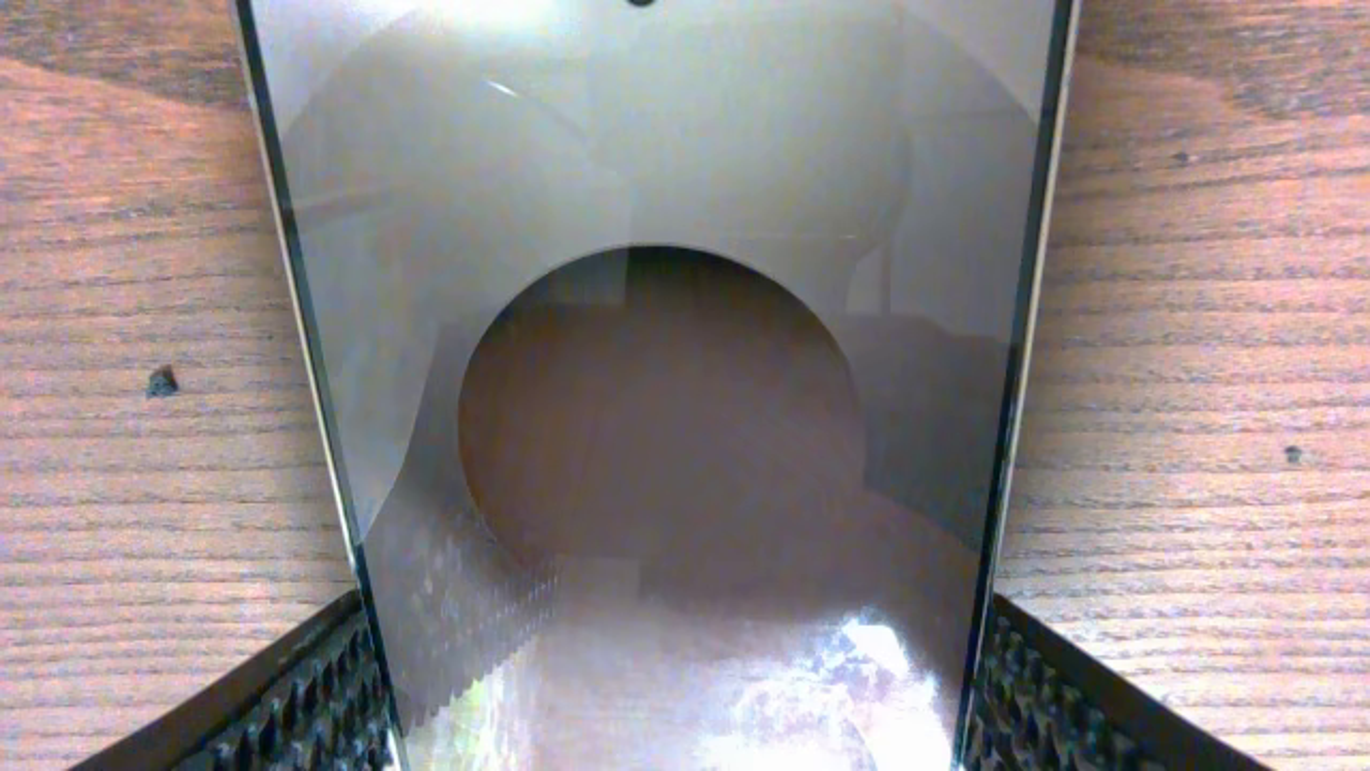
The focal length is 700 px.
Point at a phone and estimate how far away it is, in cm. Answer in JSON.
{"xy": [664, 217], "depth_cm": 6.9}
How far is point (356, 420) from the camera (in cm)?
7.8
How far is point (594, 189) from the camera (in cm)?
6.9
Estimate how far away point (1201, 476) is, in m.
0.087
